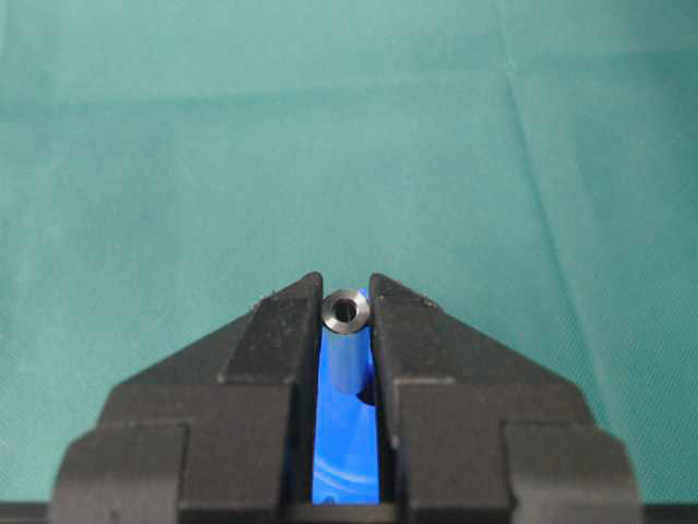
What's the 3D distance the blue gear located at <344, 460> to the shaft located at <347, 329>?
2.9 in
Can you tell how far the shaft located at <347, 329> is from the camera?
5.7 in
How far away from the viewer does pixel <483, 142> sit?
12.4 in
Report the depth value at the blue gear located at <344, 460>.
8.1 in
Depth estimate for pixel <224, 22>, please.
13.8 in
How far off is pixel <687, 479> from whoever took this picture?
9.7 in
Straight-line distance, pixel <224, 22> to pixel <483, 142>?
5.6 in
